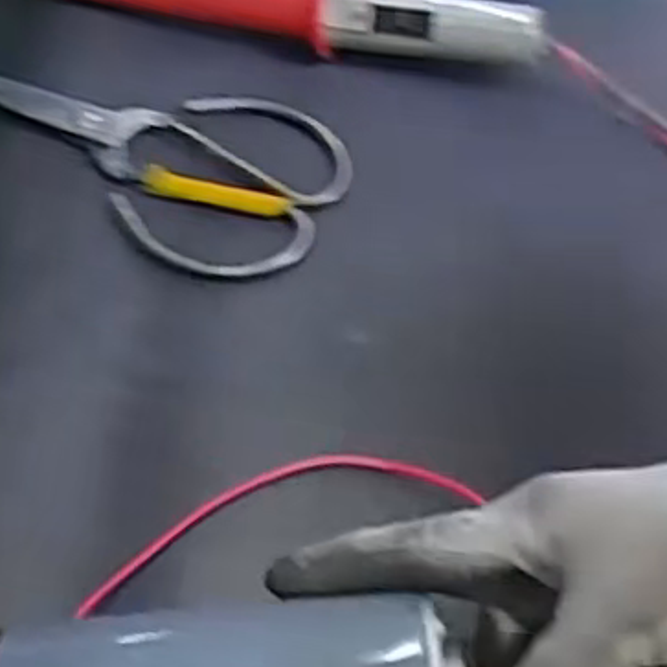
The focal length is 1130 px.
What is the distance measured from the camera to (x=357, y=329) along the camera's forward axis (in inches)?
19.06

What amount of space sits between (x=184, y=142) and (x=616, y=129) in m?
0.214

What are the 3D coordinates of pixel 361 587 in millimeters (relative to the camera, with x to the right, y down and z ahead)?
(9, 79, 354)

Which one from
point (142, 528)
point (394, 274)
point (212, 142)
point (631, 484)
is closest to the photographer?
point (631, 484)

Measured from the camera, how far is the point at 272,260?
0.517m

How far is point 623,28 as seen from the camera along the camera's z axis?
0.679 metres

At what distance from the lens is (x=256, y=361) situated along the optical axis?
18.87 inches

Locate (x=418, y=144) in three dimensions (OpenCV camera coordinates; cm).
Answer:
(4.2, -9.3, 55.6)

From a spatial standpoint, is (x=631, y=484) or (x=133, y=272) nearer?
(x=631, y=484)

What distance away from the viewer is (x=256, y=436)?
455mm

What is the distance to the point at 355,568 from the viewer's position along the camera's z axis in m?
0.354

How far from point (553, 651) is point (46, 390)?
0.777ft

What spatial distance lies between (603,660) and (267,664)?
0.100 m

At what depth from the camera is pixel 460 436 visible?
1.428ft

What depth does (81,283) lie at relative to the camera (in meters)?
0.509

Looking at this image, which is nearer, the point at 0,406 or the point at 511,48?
the point at 0,406

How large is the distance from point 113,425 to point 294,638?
14.6cm

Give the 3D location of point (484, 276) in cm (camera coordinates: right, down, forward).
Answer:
(6.7, -2.5, 49.6)

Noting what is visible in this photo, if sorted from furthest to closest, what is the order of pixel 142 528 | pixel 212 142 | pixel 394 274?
pixel 212 142 > pixel 394 274 > pixel 142 528

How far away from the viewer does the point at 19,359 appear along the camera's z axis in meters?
0.481

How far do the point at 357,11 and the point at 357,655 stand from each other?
342mm

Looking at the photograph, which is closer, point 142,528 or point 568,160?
point 142,528

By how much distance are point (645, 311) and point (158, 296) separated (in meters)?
0.210
